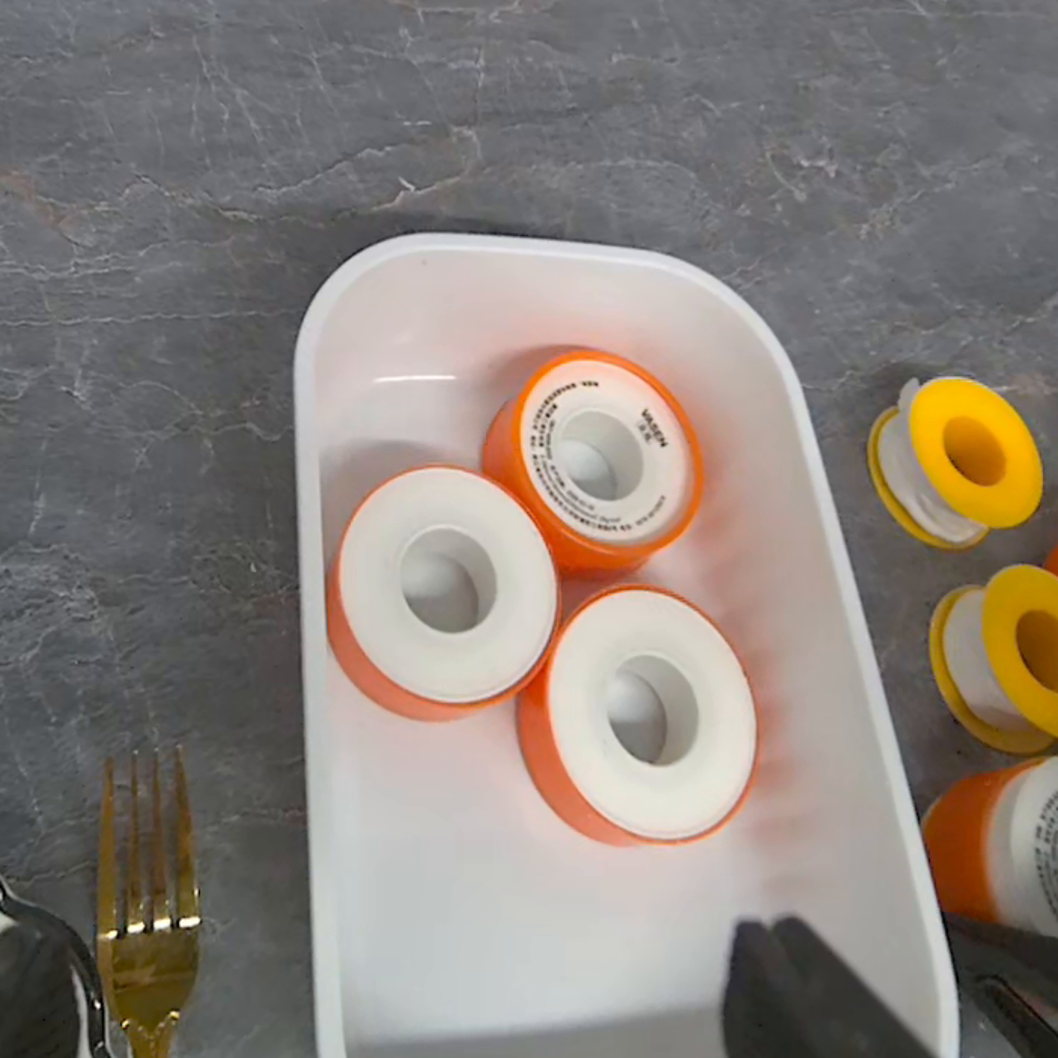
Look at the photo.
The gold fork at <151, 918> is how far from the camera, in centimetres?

27.3 cm

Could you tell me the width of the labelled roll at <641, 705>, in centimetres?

7.4 cm

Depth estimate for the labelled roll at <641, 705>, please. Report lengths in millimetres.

321 mm

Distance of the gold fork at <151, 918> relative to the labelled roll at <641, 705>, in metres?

0.157 m

